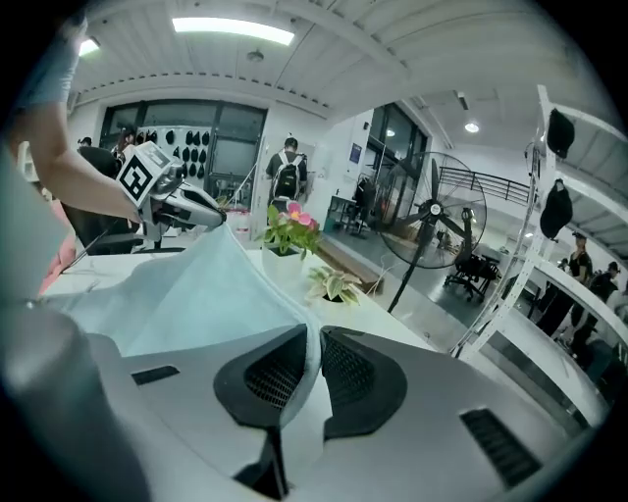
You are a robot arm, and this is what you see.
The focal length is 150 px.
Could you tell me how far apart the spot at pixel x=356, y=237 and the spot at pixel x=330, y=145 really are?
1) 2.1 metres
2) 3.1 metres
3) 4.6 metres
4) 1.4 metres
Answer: 1)
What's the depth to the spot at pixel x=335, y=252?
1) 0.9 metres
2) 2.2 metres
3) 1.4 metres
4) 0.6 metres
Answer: 2)
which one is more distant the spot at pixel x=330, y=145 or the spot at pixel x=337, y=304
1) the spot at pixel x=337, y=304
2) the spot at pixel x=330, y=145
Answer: 2)
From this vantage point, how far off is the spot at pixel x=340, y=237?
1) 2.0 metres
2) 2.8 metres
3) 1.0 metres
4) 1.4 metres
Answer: 2)
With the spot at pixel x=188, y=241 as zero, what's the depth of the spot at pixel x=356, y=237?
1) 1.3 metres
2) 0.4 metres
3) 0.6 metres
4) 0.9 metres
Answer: 1)
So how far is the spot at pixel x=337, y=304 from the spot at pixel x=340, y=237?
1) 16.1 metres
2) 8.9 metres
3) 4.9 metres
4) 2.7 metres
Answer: 4)
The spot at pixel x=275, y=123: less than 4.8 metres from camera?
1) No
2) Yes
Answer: 2)
